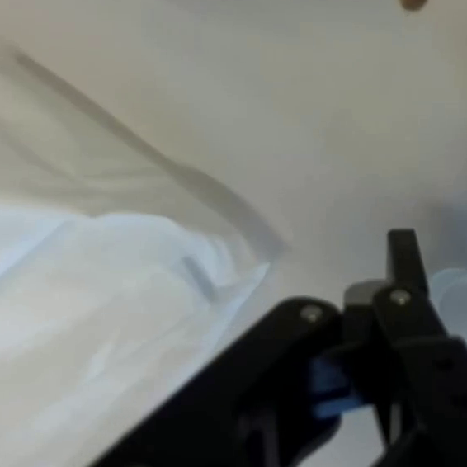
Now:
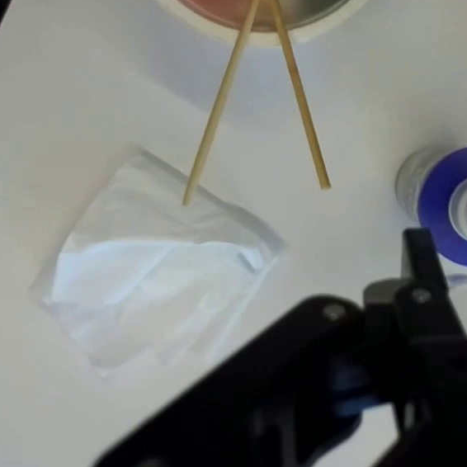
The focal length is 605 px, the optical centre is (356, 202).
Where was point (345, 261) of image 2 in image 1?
hidden
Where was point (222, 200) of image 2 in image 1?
[163, 153]
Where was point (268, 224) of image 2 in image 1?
[251, 205]
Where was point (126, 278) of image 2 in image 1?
out of view
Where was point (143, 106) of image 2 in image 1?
out of view
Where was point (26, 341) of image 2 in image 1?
out of view
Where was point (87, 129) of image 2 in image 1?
out of view
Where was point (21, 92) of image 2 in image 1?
out of view
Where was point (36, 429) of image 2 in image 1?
out of view
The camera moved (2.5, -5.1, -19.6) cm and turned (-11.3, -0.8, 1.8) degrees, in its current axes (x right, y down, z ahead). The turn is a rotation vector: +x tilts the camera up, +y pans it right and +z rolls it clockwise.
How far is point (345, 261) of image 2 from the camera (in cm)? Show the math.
In image 1: hidden, so can't triangulate
Estimated depth: about 39.4 cm
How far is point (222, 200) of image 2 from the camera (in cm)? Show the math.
In image 1: (163, 153)
Lens distortion: small
With the camera's turn undone = (163, 153) rotated by (11.3, 0.8, -1.8) degrees = (162, 36)
Disparity in y = 36 - 200 = -164 px
Pixels from centre = 36 - 202 = -166 px
Depth = (focal length * move down - pixels from centre * move ahead) / disparity = (605 * (-5.1) - (-166) * (-19.6)) / (-164) = (-3085.5 - 3253.6) / (-164) = -6339.1 / (-164) = 38.7 cm
